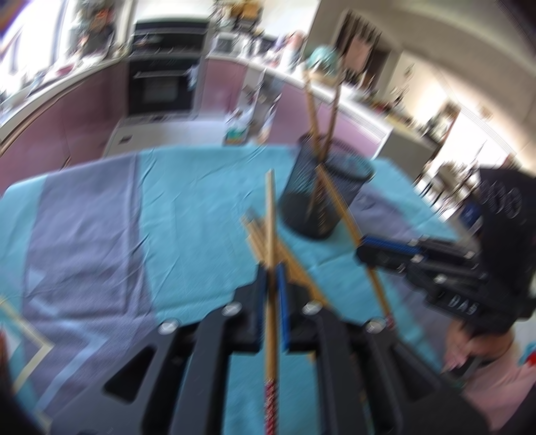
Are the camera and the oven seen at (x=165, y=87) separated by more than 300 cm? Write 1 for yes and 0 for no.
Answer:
0
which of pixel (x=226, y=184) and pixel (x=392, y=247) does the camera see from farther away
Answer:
pixel (x=226, y=184)
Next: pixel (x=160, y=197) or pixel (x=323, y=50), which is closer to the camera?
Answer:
pixel (x=160, y=197)
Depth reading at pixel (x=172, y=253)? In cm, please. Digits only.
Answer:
17.5
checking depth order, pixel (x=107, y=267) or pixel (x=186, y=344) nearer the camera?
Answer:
pixel (x=186, y=344)
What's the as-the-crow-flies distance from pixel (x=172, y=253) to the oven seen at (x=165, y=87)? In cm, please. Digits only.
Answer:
220.3
